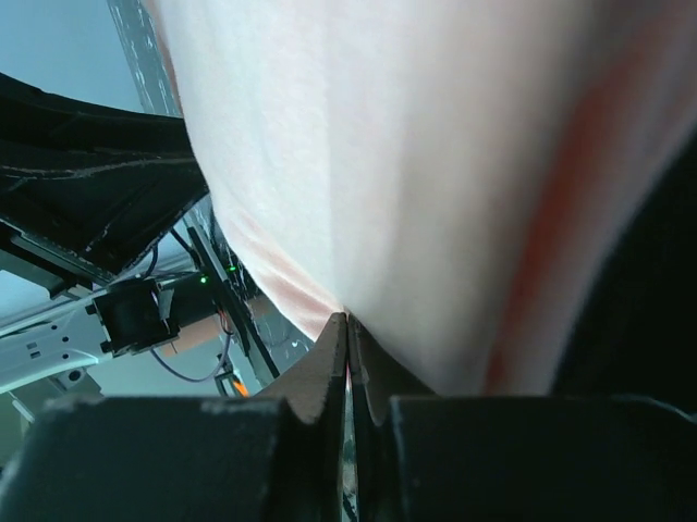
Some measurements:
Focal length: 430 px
Operator: i need the depth for the spot at pixel <45, 251>
Robot: approx. 7.4 inches
Operator: Depth comparison between the spot at pixel <236, 349> and the spot at pixel <340, 352>: which is farther?
Robot: the spot at pixel <236, 349>
Operator: How much extra distance from the camera does the spot at pixel <32, 336> have compared with the spot at pixel <571, 191>?
Robot: approx. 15.1 inches
Operator: From where the camera stands, is the spot at pixel <313, 188> or the spot at pixel <356, 21> closer?
Robot: the spot at pixel <356, 21>
Operator: distance from the spot at pixel <32, 336> to the spot at pixel <340, 352>?
Robot: approx. 19.3 inches
